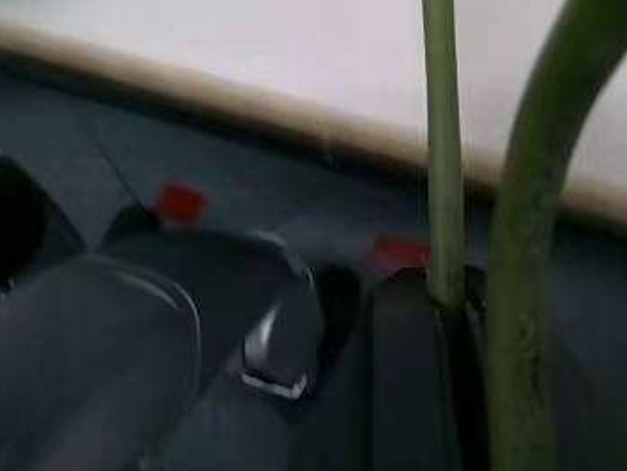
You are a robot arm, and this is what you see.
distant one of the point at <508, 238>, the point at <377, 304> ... The point at <377, 304>.
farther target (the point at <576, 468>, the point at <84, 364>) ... The point at <84, 364>.
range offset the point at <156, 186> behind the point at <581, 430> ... 30.8 in.
